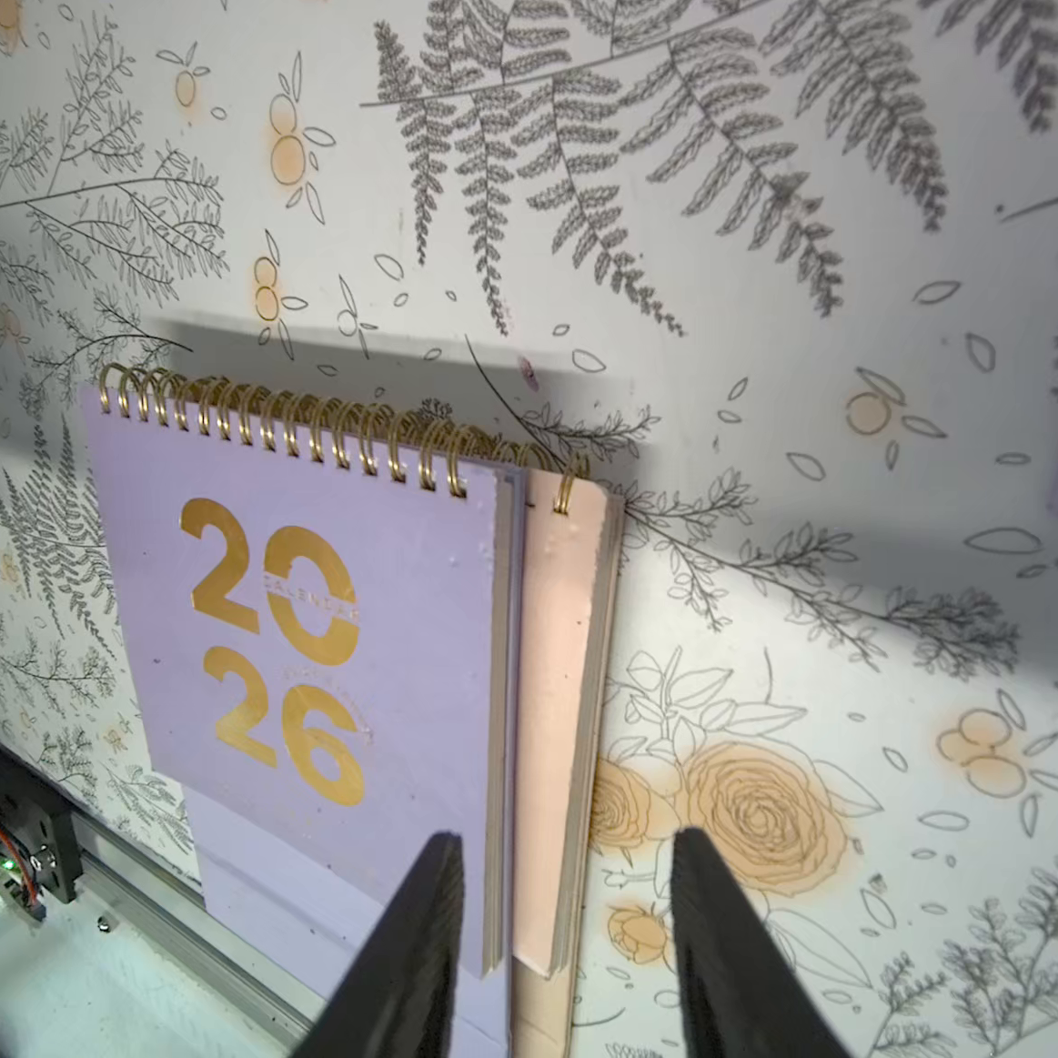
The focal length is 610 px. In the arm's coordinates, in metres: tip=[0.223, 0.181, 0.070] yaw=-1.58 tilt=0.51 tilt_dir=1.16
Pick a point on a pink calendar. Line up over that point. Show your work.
Pink calendar: pixel (556, 723)
Going straight down, the gripper lands at: (680, 677)
Error right in the picture ≈ -0.025 m
Error up in the picture ≈ -0.010 m
Picture right, in the arm's axes = (cos(yaw), sin(yaw)) = (cos(-1.58), sin(-1.58)) = (-0.009, -1.000)
Picture up, in the arm's axes = (-sin(yaw), cos(yaw)) = (1.000, -0.009)
Move = error right * picture right + error up * picture up = -0.025 * (-0.009, -1.000) + (-0.010) * (1.000, -0.009) = (-0.010, 0.025) m
Target = tip + move = (0.223, 0.181) + (-0.010, 0.025) = (0.213, 0.206) m
Length of the move = sqrt((-0.010)^2 + 0.025^2) = 0.027 m
Lined up to begin with (within 0.02 m)? 0.027 >= 0.02, so no
